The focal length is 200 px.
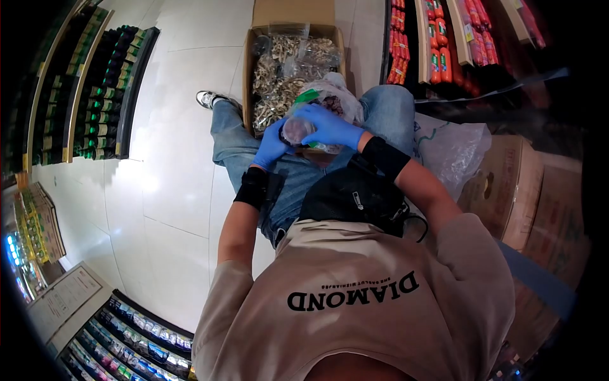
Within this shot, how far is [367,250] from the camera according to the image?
1.033ft

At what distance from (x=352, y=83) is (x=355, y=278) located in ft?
3.27

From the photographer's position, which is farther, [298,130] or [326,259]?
[298,130]

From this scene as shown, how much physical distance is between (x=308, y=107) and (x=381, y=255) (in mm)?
381

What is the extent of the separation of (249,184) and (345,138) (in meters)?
0.26

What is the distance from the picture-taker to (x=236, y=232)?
40.2 centimetres

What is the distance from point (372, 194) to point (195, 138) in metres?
1.00

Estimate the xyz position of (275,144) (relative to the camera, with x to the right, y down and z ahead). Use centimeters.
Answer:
(-6.2, -12.7, 52.4)

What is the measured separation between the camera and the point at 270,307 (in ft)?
0.78

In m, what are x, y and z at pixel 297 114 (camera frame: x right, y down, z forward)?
(-0.002, -0.202, 0.488)

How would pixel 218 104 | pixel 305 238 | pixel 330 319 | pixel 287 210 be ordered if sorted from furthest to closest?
pixel 218 104
pixel 287 210
pixel 305 238
pixel 330 319

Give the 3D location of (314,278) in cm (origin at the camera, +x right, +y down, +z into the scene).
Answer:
(2.5, 13.7, 28.3)

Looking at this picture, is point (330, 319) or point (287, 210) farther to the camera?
point (287, 210)

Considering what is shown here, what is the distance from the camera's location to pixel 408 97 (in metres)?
0.46

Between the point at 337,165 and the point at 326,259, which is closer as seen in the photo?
the point at 326,259

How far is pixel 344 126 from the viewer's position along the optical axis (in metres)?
0.42

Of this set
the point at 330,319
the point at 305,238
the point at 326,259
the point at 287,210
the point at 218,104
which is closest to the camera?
the point at 330,319

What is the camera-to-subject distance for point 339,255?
33.6 cm

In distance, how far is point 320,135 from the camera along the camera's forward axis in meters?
0.47

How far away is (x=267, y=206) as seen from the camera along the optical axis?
0.50 metres

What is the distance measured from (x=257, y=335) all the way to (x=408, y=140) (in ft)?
1.80

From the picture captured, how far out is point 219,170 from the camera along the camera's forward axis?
1.06 metres

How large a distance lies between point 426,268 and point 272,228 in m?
0.38
